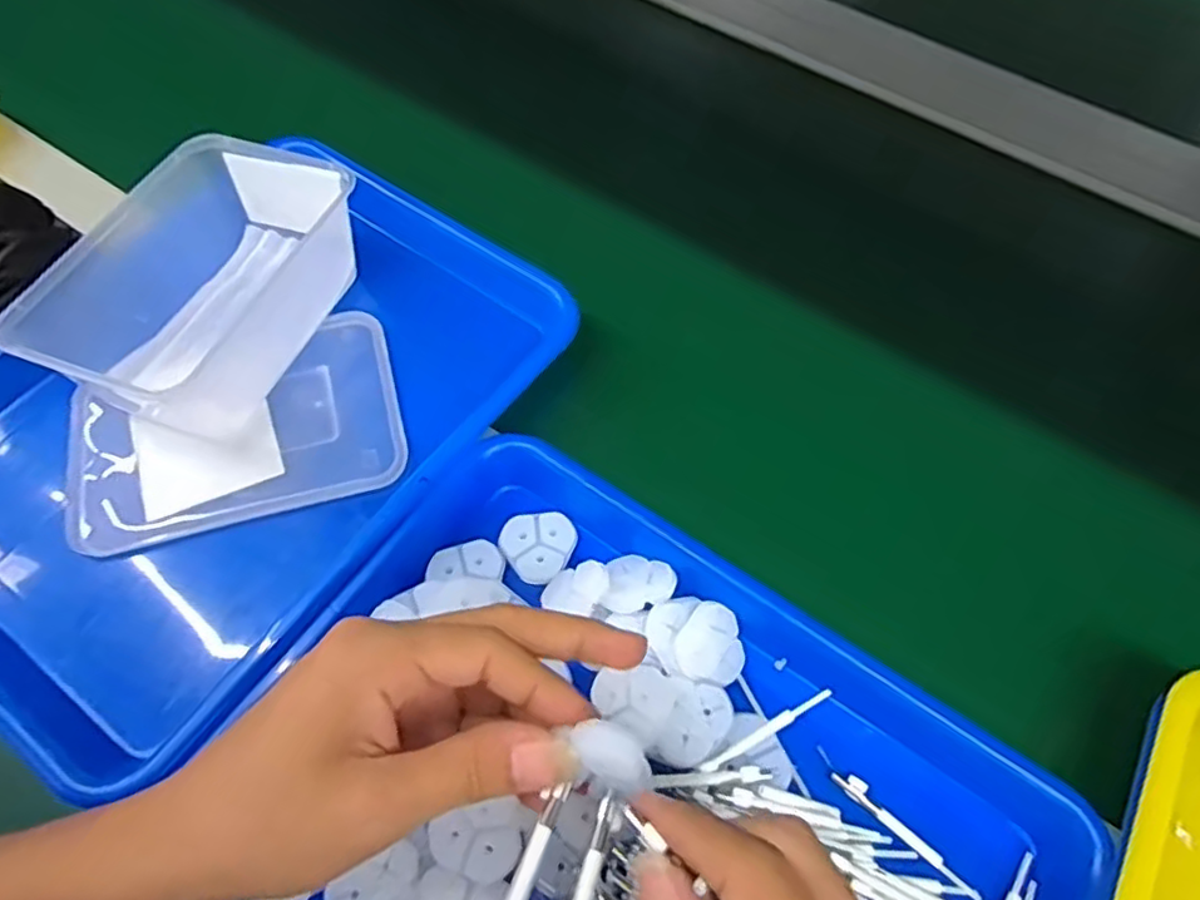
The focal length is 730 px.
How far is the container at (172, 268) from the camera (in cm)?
40.4
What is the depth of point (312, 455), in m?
0.390
